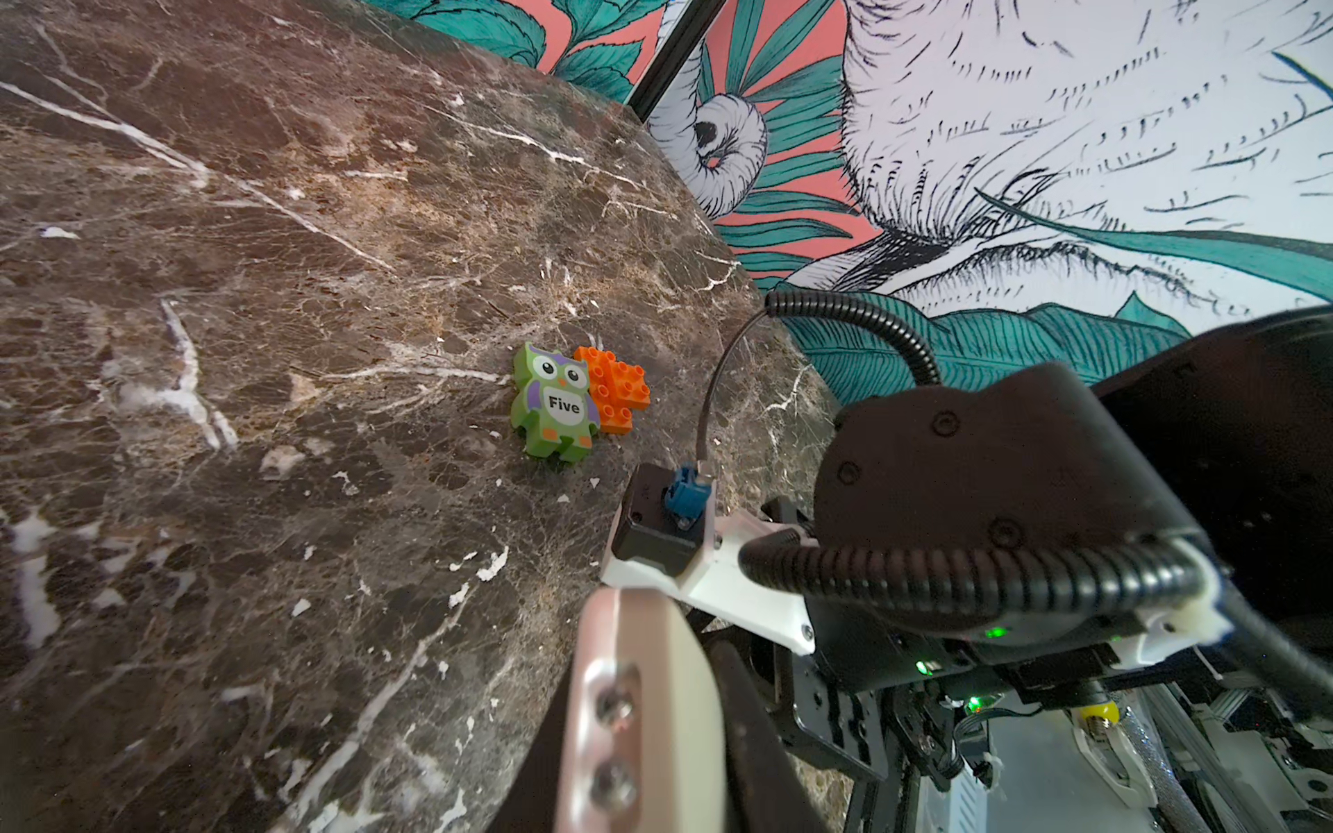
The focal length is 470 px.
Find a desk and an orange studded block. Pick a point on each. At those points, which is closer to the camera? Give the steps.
Desk: pixel (216, 362), depth ≈ 20.4 cm
Orange studded block: pixel (616, 389), depth ≈ 33.8 cm
Comparison: 20.4 < 33.8
Closer: desk
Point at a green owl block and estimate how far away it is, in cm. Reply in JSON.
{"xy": [556, 403], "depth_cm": 29.4}
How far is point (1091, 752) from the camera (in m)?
0.571
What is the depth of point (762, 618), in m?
0.187
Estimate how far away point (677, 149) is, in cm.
78.7
